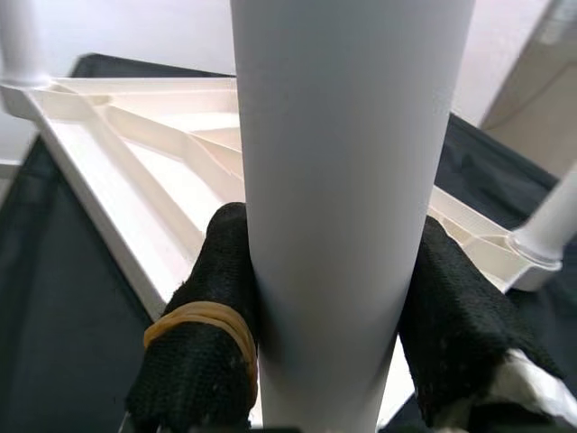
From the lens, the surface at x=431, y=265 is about 3 inches away.
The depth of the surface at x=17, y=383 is 8 inches.
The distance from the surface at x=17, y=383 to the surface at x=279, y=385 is 8 inches.
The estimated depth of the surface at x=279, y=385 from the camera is 3 inches.
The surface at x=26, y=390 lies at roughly 8 inches from the camera.
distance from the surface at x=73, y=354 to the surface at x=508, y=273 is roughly 15 inches
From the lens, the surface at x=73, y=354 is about 9 inches away.
